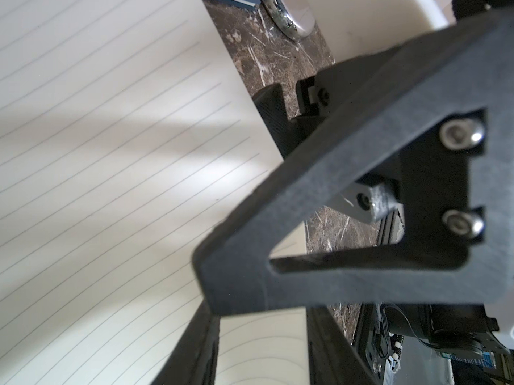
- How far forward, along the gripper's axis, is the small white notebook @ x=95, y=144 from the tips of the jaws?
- 0.065 m
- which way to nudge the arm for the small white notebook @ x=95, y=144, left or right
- left
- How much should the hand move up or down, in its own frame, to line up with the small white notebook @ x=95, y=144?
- up by 0.039 m
